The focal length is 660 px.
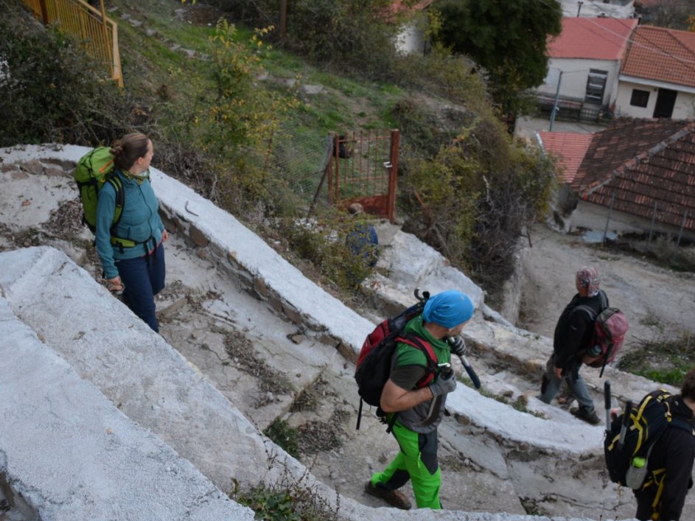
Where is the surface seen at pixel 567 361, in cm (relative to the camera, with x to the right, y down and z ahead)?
(180, 84, 563)

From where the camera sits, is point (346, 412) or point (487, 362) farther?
point (487, 362)

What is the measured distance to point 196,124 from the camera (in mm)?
7030

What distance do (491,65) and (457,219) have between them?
44.6ft

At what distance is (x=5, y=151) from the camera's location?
5716 mm

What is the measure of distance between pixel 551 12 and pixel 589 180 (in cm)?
680

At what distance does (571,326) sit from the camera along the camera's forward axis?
5.43m

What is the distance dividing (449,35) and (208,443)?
22.0m

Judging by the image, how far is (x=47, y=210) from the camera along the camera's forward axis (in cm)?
521

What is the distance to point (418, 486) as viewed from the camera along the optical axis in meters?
3.57

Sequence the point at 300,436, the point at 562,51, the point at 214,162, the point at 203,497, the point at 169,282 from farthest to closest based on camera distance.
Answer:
the point at 562,51 → the point at 214,162 → the point at 169,282 → the point at 300,436 → the point at 203,497

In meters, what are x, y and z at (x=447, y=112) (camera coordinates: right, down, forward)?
(2.46, -3.68, 16.69)

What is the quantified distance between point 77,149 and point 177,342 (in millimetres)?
2553

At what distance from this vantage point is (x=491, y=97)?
22.1 metres

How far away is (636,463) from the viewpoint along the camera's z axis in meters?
3.64

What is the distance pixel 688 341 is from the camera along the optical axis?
863 centimetres

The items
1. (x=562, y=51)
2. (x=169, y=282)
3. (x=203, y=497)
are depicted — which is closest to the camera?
(x=203, y=497)

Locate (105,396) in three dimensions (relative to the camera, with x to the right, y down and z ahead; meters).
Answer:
(-1.15, 0.65, 3.05)

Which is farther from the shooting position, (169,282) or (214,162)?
(214,162)

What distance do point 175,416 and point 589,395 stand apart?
4124mm

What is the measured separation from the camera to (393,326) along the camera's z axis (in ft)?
11.1

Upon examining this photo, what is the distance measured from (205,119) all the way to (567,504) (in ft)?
16.6
